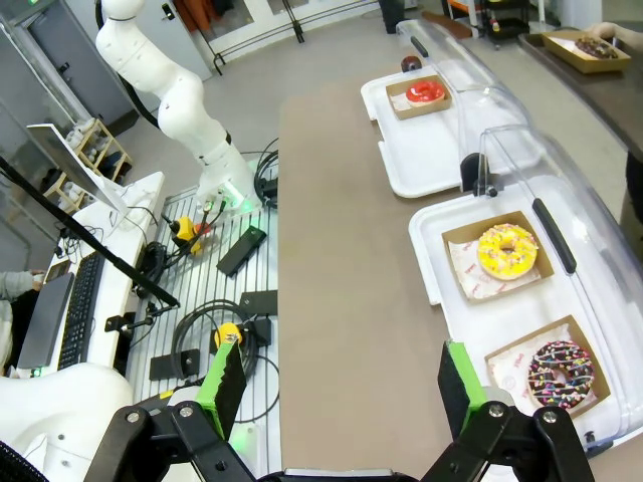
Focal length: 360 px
Question: Estimate depth: the yellow donut located at x=506, y=251. [inches]
Answer: 19.8 inches

Question: Estimate depth: the spot at pixel x=558, y=327. [inches]
Answer: 16.5 inches

Question: Estimate depth: the spot at pixel x=97, y=407. [inches]
Answer: 20.3 inches

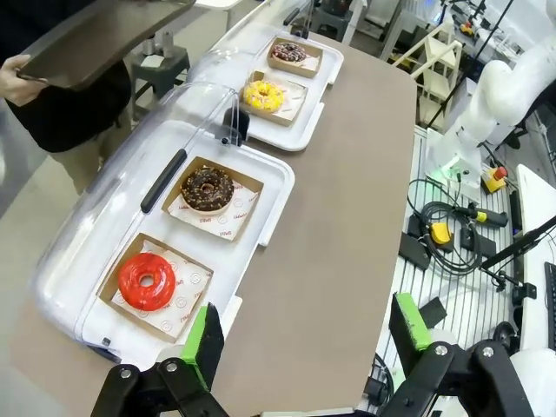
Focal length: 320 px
Question: Estimate depth: the red donut located at x=145, y=281. [inches]
Answer: 18.1 inches

Question: Estimate depth: the spot at pixel x=522, y=148. [inches]
Answer: 95.4 inches

Question: Estimate depth: the spot at pixel x=56, y=308. [inches]
Answer: 10.8 inches

